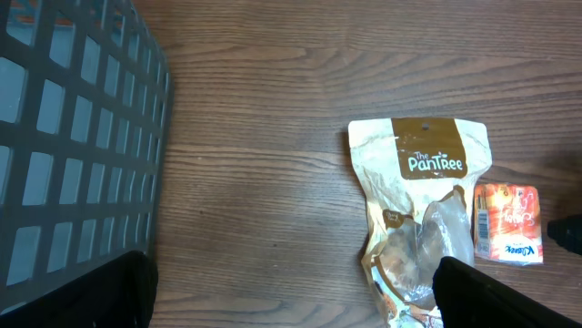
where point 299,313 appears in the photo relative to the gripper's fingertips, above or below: below
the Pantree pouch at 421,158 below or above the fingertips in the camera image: above
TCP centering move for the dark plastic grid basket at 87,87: left: 122 millimeters, then up: 37 millimeters
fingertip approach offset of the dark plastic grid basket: 107 millimeters
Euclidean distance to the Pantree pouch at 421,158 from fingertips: 227 millimeters
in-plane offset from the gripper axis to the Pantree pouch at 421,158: right: 124 millimeters, then down: 46 millimeters
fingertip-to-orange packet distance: 290 millimeters
